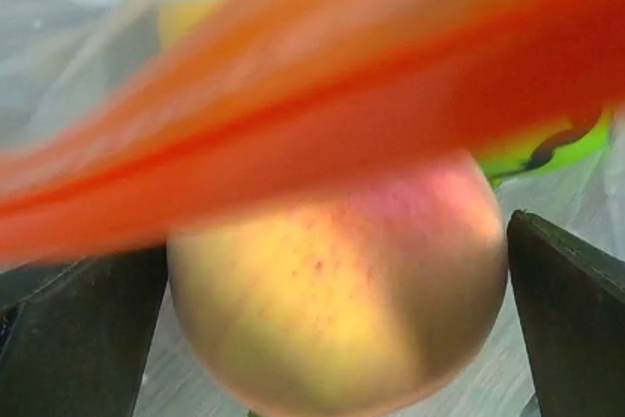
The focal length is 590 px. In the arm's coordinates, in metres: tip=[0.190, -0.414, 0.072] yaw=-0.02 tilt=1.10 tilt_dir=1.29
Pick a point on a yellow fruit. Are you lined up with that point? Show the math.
Yellow fruit: pixel (331, 309)
Where the gripper would land if lowered straight down: (337, 220)
Error right in the image ≈ -0.016 m
Error up in the image ≈ -0.018 m
Image right, in the arm's axes = (cos(yaw), sin(yaw)) = (cos(-0.02), sin(-0.02)) = (1.000, -0.020)
Image up, in the arm's axes = (-sin(yaw), cos(yaw)) = (0.020, 1.000)
Move = error right × image right + error up × image up = -0.016 × (1.000, -0.020) + (-0.018) × (0.020, 1.000) = (-0.016, -0.018) m
New position = tip + move = (0.190, -0.414) + (-0.016, -0.018) = (0.174, -0.432) m
Length of the move = √((-0.016)² + (-0.018)²) = 0.024 m
Lined up (within 0.02 m)? 0.024 ≥ 0.02, so no
